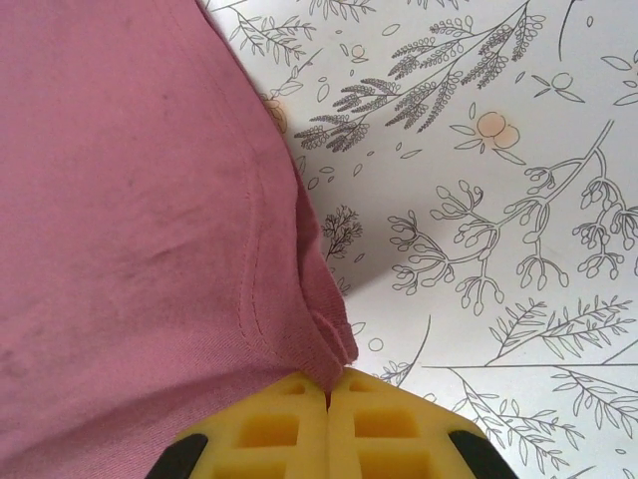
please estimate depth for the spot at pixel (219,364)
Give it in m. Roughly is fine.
0.17 metres.

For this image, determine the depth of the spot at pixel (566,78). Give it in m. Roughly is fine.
0.15 metres.

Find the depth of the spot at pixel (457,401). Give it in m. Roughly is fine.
0.16 metres.

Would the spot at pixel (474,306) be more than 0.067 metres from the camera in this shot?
Yes.

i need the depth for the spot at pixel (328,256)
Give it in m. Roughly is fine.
0.18 metres.

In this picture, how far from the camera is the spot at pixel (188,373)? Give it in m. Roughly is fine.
0.18 metres.

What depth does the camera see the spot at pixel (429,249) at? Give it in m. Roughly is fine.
0.16 metres.

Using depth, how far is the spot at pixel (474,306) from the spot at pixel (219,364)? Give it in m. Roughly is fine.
0.11 metres.

